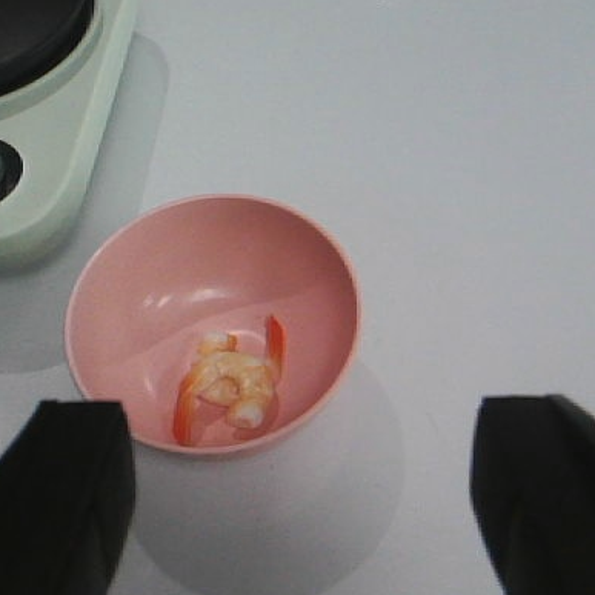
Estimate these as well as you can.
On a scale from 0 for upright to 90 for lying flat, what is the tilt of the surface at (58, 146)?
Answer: 88°
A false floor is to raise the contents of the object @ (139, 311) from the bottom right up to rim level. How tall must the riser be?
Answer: 4.7 cm
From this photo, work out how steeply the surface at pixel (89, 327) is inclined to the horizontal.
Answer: 65°
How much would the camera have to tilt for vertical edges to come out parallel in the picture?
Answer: 59°
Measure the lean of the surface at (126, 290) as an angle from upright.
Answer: 28°
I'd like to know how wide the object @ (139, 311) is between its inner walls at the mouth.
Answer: 12.5 cm
